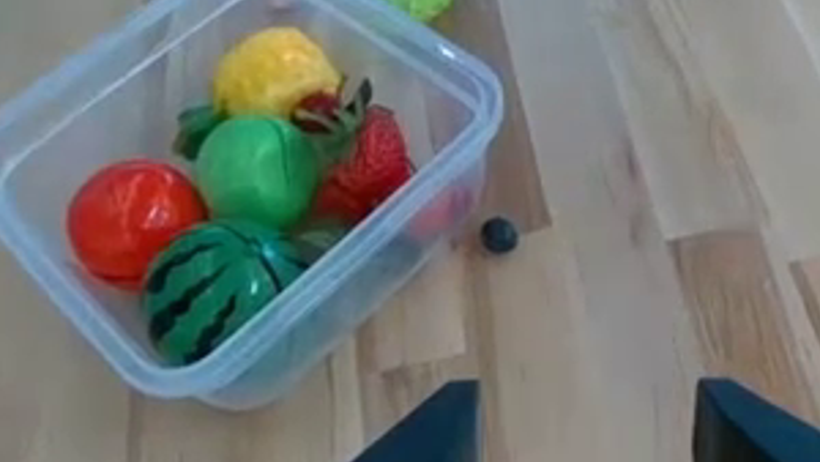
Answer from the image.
> For the red tomato-like ball at x=135, y=206 to come late in a sideways sweep across the picture, which side should the sweep start on, right or left?
right
> To make space for a caption beside the striped watermelon ball at x=220, y=272, away from the tiny dark ball at x=501, y=236, should the image be padded on the left or right edge?
left
> If someone pokes the left side of the tiny dark ball at x=501, y=236 from the camera's perspective, does it slide farther or closer with respect to the striped watermelon ball at x=220, y=272?
farther
